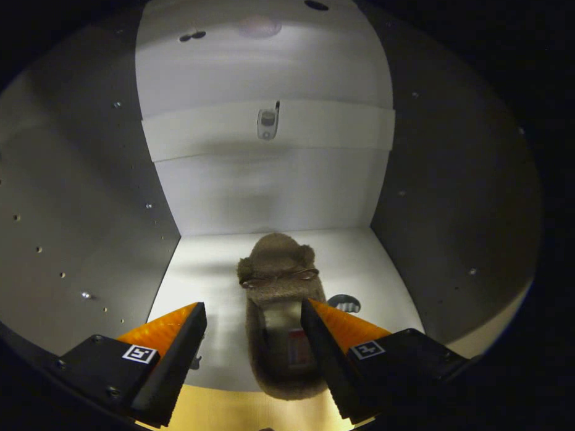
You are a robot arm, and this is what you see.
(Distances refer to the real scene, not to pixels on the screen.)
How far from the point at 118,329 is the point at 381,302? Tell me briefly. Approximately 32.3 centimeters.
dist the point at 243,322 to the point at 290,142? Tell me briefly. It comes to 26.2 centimeters.
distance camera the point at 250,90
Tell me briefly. Estimated at 19.6 centimeters.
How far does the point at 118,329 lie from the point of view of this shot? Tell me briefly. 12.5 centimeters.
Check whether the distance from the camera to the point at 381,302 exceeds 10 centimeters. Yep.
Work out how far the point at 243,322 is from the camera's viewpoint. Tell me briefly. 20.4 centimeters.
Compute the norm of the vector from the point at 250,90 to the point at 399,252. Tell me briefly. My estimate is 32.2 centimeters.
